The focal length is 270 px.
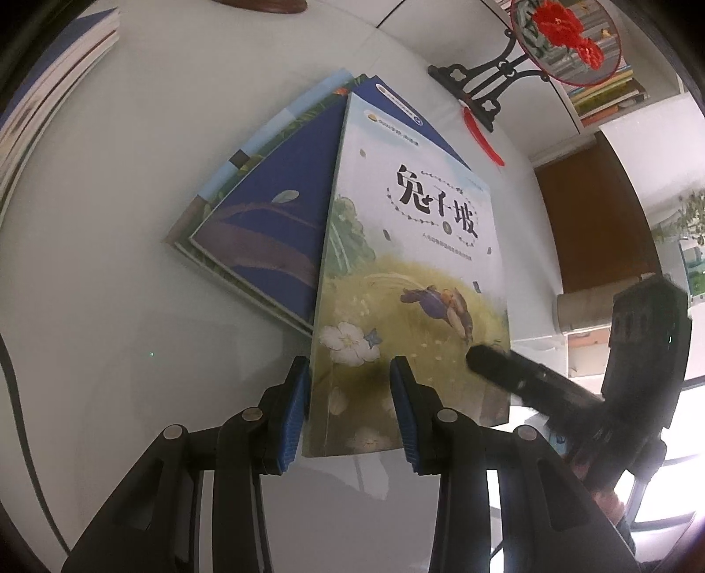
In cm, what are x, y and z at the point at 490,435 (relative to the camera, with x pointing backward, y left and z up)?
(-6.8, -4.4, -4.4)

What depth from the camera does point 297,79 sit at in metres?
0.165

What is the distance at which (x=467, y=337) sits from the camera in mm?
165

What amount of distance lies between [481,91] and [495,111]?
0.045m

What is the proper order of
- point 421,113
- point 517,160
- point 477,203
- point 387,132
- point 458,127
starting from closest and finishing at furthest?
point 387,132 < point 477,203 < point 421,113 < point 458,127 < point 517,160

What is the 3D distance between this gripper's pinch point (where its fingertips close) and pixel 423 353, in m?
0.041

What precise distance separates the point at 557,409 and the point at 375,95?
0.251 metres

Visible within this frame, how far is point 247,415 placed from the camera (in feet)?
0.247

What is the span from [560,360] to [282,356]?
0.457 m

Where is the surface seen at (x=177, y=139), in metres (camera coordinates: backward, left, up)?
(-0.111, 0.097, 0.086)

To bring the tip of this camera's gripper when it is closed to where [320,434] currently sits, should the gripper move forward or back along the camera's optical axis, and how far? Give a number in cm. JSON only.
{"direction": "back", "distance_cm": 2.5}

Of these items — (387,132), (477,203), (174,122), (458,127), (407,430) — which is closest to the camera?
(407,430)

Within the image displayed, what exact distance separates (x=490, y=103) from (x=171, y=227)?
0.504 m

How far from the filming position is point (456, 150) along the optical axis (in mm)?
270

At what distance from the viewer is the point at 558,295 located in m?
0.360

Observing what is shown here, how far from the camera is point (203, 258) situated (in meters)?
0.099

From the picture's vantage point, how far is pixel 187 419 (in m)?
0.093

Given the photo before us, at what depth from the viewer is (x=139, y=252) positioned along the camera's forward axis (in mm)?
95

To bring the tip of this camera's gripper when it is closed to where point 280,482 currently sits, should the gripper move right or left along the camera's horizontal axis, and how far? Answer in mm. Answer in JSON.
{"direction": "left", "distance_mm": 34}

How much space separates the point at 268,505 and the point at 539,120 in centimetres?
73.3

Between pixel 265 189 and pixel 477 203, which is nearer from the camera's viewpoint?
pixel 265 189

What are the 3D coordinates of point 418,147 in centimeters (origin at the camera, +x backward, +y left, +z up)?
(-18.5, -5.3, 11.4)

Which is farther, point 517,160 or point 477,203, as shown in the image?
point 517,160

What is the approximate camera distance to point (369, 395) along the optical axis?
0.395 ft

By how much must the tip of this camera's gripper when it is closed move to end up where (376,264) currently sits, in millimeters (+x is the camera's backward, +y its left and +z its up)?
(-6, -14, 50)

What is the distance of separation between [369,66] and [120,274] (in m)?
0.307

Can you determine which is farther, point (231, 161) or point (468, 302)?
point (468, 302)
